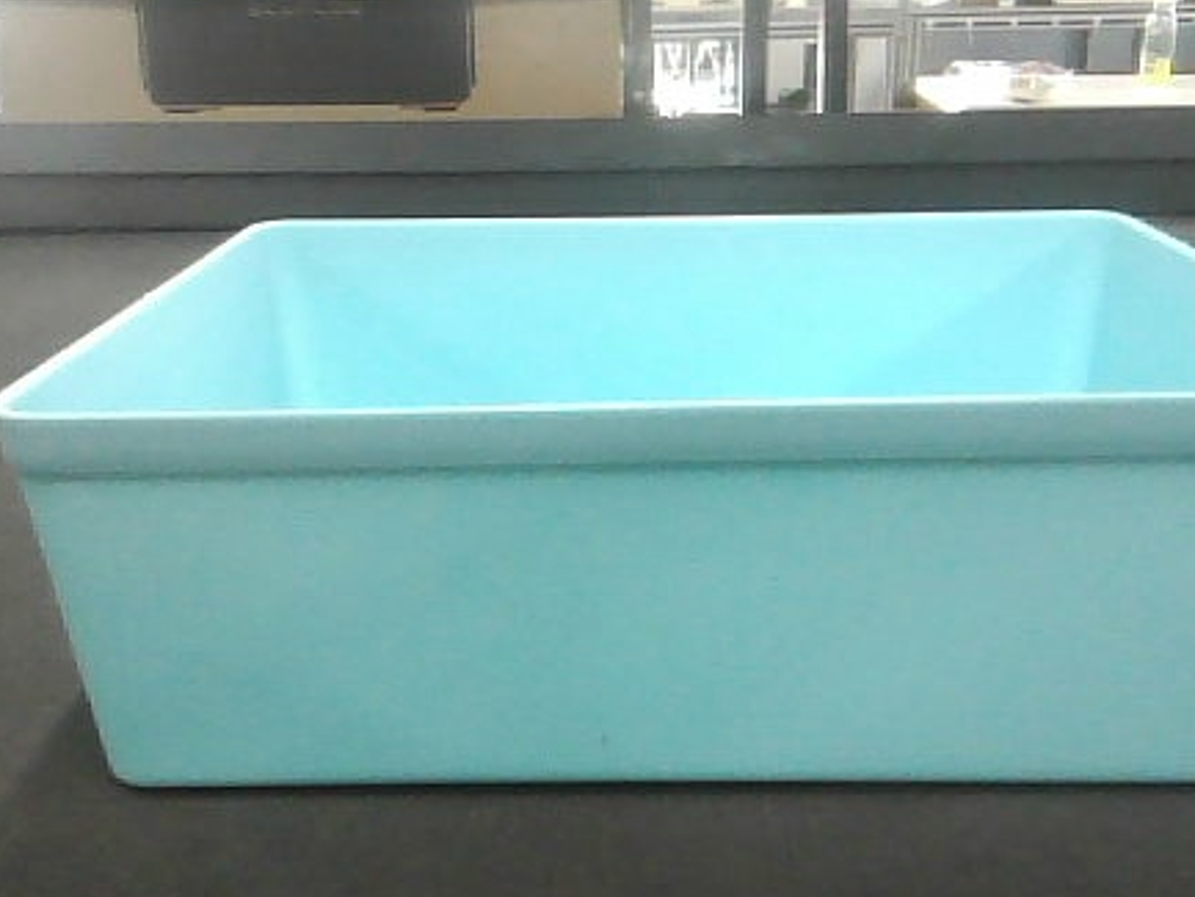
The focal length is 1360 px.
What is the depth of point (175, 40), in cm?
103.3
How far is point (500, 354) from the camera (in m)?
0.522
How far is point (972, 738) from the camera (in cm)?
32.3
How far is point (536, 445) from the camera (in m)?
0.294
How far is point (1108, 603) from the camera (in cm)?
30.8
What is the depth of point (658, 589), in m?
0.311
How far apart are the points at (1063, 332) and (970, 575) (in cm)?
24.6
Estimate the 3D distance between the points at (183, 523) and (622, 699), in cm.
10.8
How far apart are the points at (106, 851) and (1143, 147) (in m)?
0.932
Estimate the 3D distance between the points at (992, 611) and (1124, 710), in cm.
4.3
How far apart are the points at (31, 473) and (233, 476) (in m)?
0.044
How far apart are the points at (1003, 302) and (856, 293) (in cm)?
5.5
